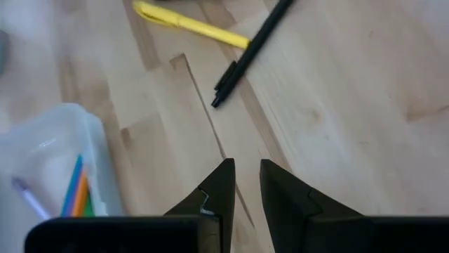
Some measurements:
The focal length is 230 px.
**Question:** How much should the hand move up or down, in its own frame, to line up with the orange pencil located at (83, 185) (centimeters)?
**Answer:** It's 5.4 cm down in the gripper's frame.

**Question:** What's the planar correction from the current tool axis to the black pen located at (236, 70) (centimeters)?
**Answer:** You'd move 0.2 cm to the left and 3.5 cm up.

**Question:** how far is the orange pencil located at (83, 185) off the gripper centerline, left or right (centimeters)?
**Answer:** Best guess: 13.1 cm to the left.

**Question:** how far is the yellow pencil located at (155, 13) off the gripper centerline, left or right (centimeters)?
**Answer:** Best guess: 8.2 cm to the left.

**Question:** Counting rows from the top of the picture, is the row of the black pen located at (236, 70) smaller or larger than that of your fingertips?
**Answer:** The row number is smaller for the black pen located at (236, 70).

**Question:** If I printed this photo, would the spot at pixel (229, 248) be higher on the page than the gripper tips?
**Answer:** Nope.

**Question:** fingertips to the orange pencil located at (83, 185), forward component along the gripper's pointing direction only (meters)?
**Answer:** Roughly 0.066 m.

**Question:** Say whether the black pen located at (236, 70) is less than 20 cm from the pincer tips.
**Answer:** yep

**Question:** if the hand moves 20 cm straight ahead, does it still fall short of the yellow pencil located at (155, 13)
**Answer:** nope

